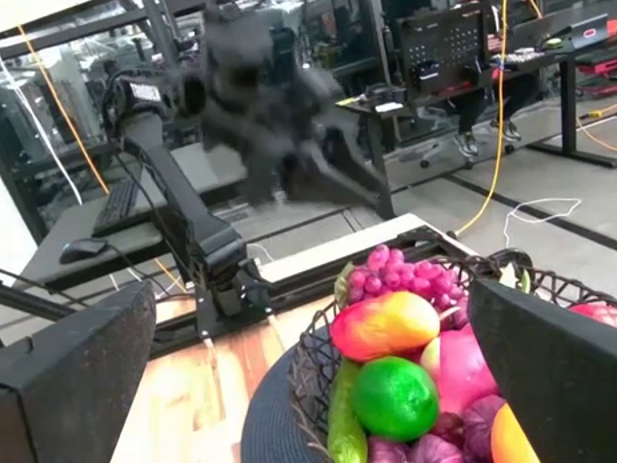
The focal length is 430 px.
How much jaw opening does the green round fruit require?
Around 0.068 m.
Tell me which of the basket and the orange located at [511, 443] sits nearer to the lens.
The orange.
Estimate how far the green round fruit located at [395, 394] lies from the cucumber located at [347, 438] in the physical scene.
Around 0.060 m.
